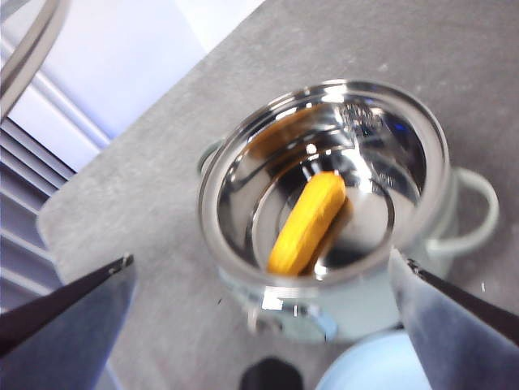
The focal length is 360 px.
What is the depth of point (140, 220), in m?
0.606
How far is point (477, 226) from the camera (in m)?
0.385
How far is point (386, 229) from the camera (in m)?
0.381
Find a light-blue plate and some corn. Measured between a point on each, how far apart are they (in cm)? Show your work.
Light-blue plate: at (365, 366), depth: about 34.1 cm
Corn: at (308, 223), depth: about 36.8 cm
Difference across the image: about 13.9 cm
Depth difference = 36.8 - 34.1 = 2.7 cm
Total distance = sqrt(difference across the image^2 + depth difference^2) = sqrt(13.9^2 + 2.7^2) = 14.2 cm
